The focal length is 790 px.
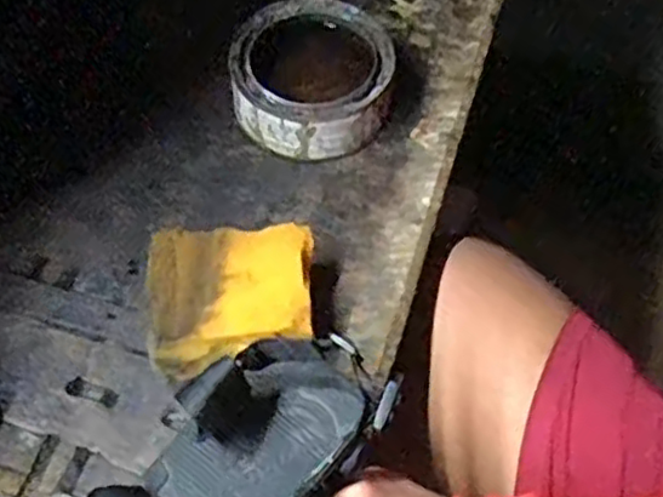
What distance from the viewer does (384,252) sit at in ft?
1.56

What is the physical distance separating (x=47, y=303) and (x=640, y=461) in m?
0.34

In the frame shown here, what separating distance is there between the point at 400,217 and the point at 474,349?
0.09 m

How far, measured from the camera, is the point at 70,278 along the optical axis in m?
0.46

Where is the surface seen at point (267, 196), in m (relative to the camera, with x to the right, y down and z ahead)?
(-0.040, -0.032, 0.492)

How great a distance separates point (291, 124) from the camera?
1.573 feet

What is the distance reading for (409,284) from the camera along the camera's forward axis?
0.47 meters

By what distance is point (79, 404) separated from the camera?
0.42m

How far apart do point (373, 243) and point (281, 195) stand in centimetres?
6.5

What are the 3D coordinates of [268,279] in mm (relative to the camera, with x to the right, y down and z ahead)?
(-34, 17, 421)

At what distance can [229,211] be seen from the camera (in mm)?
490

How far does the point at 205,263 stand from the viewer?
41.7 centimetres

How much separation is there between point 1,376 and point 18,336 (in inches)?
0.97

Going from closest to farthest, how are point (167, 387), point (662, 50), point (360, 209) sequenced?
point (167, 387), point (360, 209), point (662, 50)

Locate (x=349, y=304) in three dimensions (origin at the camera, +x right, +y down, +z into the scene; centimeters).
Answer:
(1.0, 3.3, 45.8)

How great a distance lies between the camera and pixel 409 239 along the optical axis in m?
0.48

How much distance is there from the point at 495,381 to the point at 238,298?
0.533 ft

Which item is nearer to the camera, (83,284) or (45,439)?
(45,439)

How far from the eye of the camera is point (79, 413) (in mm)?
421

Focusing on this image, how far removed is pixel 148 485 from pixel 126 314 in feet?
0.37

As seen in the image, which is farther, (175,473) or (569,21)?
(569,21)

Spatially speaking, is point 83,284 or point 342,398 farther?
point 83,284

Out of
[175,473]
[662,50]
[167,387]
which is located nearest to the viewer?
[175,473]
